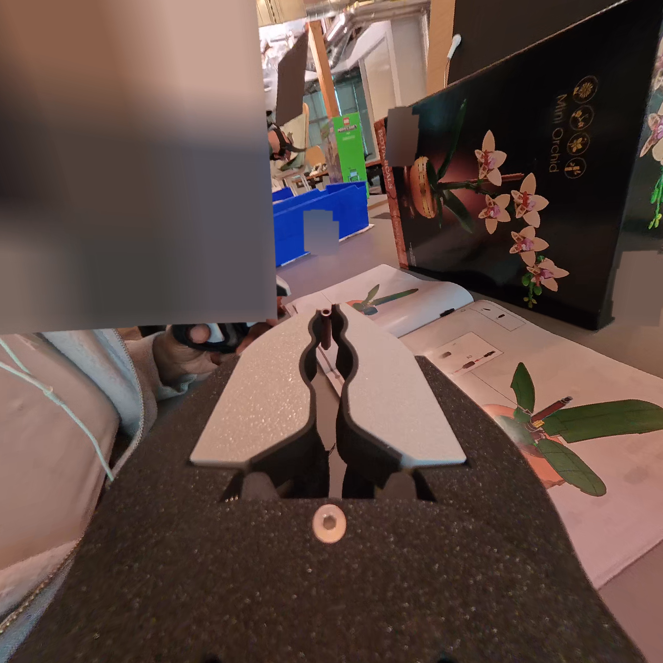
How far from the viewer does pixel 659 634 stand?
9.7cm

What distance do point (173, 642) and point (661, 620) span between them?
0.537 feet

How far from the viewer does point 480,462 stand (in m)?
0.06

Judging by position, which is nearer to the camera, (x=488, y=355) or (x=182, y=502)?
(x=182, y=502)

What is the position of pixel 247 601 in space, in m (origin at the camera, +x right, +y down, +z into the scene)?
(-0.012, 0.040, 0.041)

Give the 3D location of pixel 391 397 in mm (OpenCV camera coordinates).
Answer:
(17, 19, 79)

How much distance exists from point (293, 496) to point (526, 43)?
45.3cm

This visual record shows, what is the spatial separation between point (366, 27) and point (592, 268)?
622.1 centimetres

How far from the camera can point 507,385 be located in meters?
0.20

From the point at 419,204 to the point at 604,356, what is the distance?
231mm

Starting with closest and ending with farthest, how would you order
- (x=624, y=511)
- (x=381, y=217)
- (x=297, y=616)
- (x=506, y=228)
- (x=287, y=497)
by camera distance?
(x=297, y=616) → (x=624, y=511) → (x=287, y=497) → (x=506, y=228) → (x=381, y=217)

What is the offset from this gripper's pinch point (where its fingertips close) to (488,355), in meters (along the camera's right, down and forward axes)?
(0.130, 0.030, 0.084)

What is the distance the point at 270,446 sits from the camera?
66 millimetres

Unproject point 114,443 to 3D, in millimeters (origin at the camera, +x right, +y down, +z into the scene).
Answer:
(-207, 106, 265)

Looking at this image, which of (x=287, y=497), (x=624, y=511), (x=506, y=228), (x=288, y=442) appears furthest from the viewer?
(x=506, y=228)

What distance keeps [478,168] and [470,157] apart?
12 mm

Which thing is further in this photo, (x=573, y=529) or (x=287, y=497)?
(x=287, y=497)

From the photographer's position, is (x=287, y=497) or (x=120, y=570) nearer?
(x=120, y=570)

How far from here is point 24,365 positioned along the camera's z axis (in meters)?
0.19

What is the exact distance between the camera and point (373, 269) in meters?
0.46

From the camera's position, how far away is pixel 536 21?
0.26m

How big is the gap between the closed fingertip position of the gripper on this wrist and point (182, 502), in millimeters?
102

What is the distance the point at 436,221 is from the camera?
0.32m

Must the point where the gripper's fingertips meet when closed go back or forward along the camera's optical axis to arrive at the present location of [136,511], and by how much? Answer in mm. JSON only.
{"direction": "back", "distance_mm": 89}

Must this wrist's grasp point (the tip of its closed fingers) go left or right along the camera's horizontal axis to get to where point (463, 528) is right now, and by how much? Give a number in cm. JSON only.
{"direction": "right", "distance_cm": 2.5}

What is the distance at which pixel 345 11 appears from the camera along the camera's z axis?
3.72 meters

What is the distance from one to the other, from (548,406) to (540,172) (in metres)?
0.16
